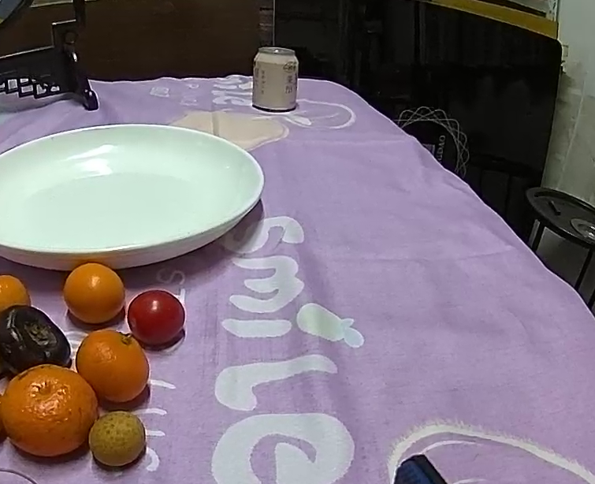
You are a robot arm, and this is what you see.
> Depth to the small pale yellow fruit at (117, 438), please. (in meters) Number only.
0.181
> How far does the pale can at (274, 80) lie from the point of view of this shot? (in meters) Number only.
0.668
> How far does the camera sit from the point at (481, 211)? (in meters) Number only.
0.450
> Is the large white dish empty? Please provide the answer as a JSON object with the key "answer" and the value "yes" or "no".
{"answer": "yes"}
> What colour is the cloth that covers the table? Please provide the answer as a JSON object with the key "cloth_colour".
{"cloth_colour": "purple"}
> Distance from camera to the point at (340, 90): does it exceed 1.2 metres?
No
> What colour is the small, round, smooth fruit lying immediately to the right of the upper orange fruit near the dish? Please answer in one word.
Red
